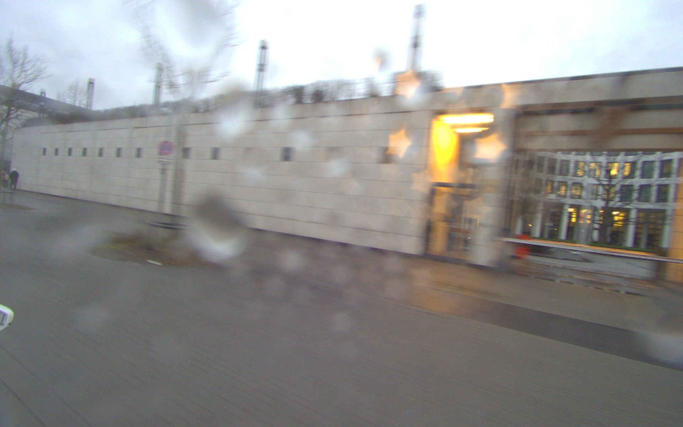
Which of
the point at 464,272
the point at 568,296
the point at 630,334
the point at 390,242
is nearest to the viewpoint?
the point at 630,334

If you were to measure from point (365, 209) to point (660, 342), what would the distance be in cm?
921

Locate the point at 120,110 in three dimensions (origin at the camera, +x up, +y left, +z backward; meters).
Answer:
(7.39, 15.16, -23.85)

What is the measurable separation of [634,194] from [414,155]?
62.3 metres

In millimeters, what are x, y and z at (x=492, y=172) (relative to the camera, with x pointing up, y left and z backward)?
(1525, -4633, -10913)

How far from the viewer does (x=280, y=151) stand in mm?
15527

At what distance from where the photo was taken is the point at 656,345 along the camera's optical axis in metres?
4.99

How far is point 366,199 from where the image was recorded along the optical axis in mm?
13165

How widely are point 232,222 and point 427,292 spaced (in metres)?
12.4

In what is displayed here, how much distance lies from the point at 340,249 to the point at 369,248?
1.13 meters

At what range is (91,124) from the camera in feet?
81.6

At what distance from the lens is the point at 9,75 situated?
46.8 ft

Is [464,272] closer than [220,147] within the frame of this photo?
Yes

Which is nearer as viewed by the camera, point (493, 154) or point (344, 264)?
point (493, 154)

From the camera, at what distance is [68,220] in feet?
41.1

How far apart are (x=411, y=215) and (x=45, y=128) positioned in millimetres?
32823

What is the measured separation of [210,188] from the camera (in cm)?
1793

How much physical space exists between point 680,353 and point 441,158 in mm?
9383

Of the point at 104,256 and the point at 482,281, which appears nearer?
the point at 104,256

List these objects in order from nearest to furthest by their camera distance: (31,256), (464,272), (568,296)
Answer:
(31,256) < (568,296) < (464,272)

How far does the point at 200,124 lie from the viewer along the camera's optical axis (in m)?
18.5

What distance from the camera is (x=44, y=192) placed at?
28742 mm

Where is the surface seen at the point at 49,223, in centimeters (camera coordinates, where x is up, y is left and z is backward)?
(-2, 946, -1131)
